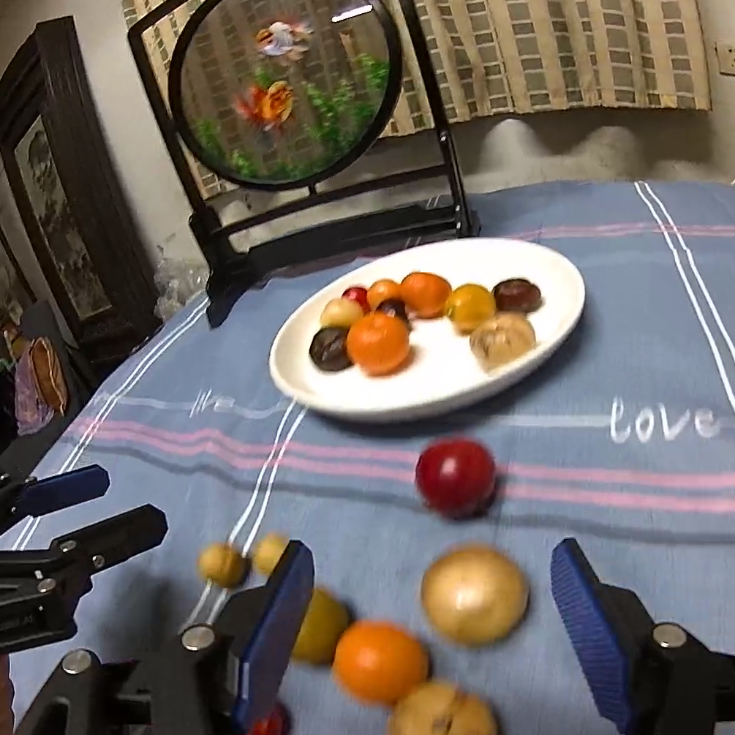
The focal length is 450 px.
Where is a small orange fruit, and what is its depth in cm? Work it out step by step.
Position in the image: (377, 340)
Edges: (357, 364), (401, 320)
Size in the image = sqrt((401 - 357)^2 + (364 - 320)^2) = 62 px
True size ≈ 4.5 cm
Depth = focal length * true size / size in the image = 450 * 4.5 / 62 = 32.7 cm
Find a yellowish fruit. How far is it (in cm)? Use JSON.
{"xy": [442, 733], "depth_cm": 13.2}
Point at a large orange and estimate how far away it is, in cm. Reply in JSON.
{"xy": [382, 660], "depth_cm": 15.7}
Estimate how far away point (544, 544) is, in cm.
20.7
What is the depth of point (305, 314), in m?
0.400
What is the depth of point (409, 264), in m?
0.433
